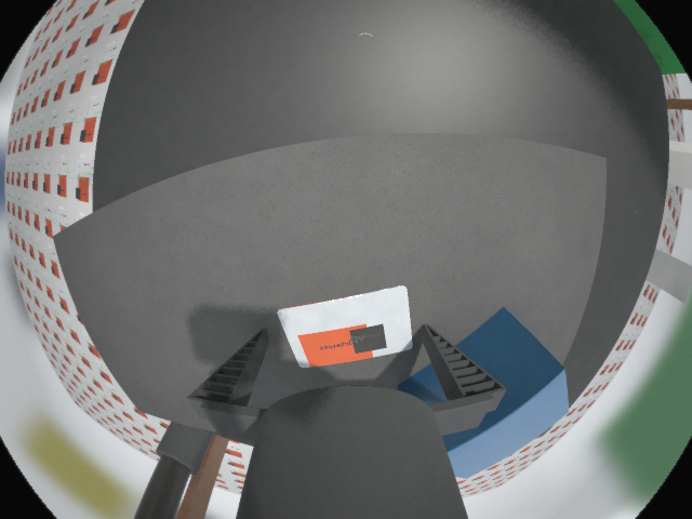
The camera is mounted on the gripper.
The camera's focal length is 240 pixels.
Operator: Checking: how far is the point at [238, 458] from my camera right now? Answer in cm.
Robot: 165.9 cm
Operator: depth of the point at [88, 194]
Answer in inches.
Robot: 32.2 in
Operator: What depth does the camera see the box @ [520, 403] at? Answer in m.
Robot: 0.093 m
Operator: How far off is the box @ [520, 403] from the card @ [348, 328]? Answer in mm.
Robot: 121 mm
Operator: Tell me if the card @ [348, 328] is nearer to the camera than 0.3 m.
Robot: yes
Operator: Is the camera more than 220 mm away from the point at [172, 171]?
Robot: no
